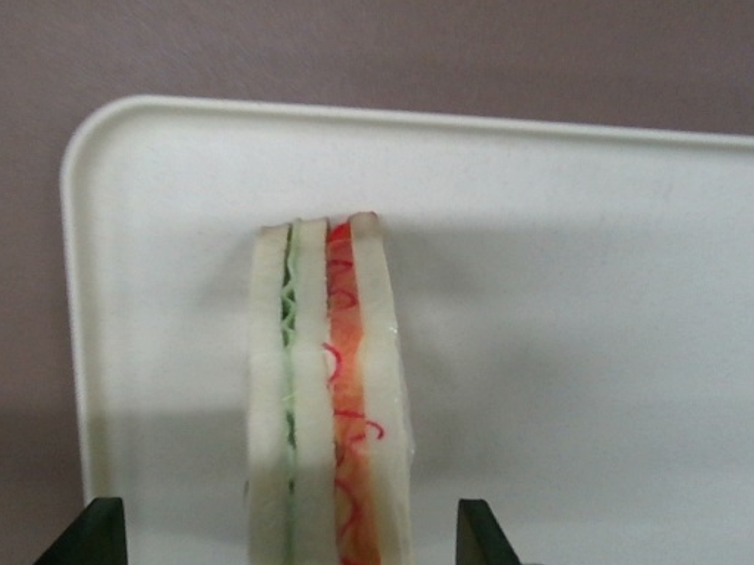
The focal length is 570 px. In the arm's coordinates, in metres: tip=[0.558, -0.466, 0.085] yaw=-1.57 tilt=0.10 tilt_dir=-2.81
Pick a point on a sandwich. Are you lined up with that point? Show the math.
Sandwich: pixel (327, 434)
Going straight down, the gripper lands at: (295, 506)
Error right in the picture ≈ 0.009 m
Error up in the picture ≈ 0.024 m
Picture right, in the arm's axes = (cos(yaw), sin(yaw)) = (cos(-1.57), sin(-1.57)) = (0.001, -1.000)
Picture up, in the arm's axes = (-sin(yaw), cos(yaw)) = (1.000, 0.001)
Move = error right · picture right + error up · picture up = 0.009 · (0.001, -1.000) + 0.024 · (1.000, 0.001) = (0.024, -0.009) m
Target = tip + move = (0.558, -0.466) + (0.024, -0.009) = (0.582, -0.475) m
Distance to move = √(0.024² + (-0.009)²) = 0.026 m
Lined up (within 0.02 m)? 0.026 ≥ 0.02, so no
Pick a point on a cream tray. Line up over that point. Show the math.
Cream tray: pixel (570, 333)
Going straight down, the gripper lands at: (295, 506)
Error right in the picture ≈ 0.114 m
Error up in the picture ≈ 0.026 m
Picture right, in the arm's axes = (cos(yaw), sin(yaw)) = (cos(-1.57), sin(-1.57)) = (0.001, -1.000)
Picture up, in the arm's axes = (-sin(yaw), cos(yaw)) = (1.000, 0.001)
Move = error right · picture right + error up · picture up = 0.114 · (0.001, -1.000) + 0.026 · (1.000, 0.001) = (0.026, -0.114) m
Target = tip + move = (0.558, -0.466) + (0.026, -0.114) = (0.584, -0.580) m
Distance to move = √(0.026² + (-0.114)²) = 0.117 m
Already lined up (within 0.02 m)? 0.117 ≥ 0.02, so no
